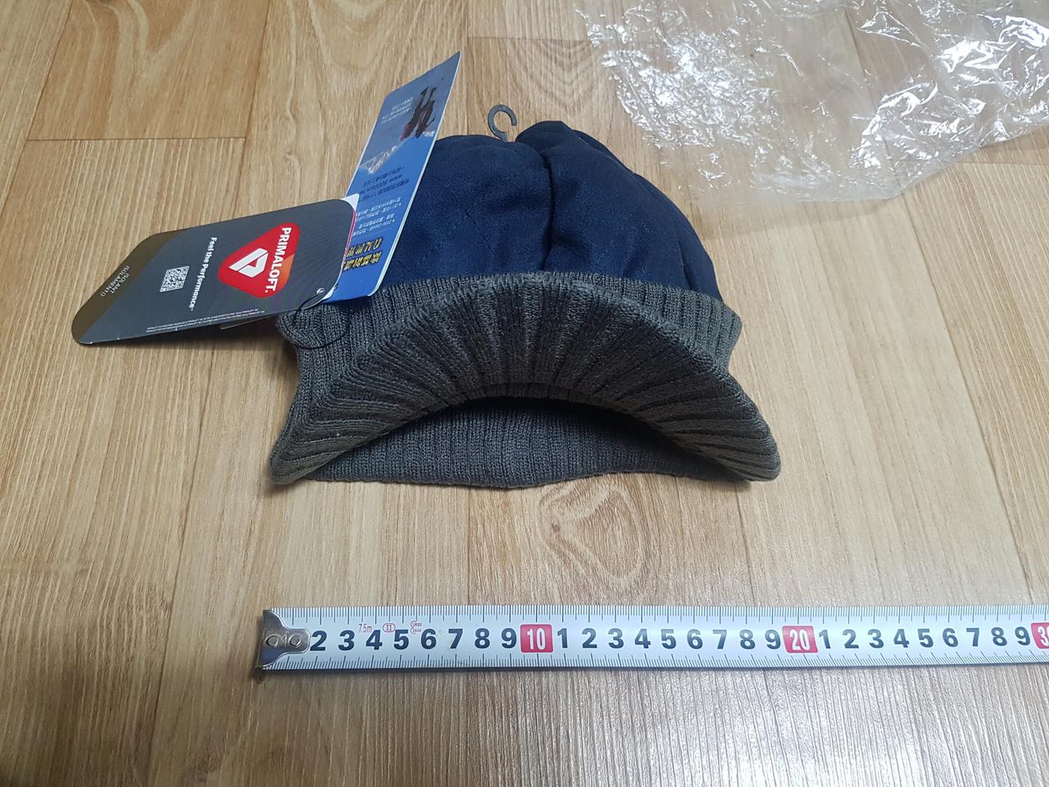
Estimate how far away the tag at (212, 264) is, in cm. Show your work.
Endpoints: (82, 305), (344, 253)
Physical span ≈ 11.2 cm
Apparent span = √((344 - 82)² + (305 - 253)²) = 267 px
Focal length ≈ 790 px
Distance = focal length · physical span / apparent span = 790 · 11.2 / 267 = 33.1 cm
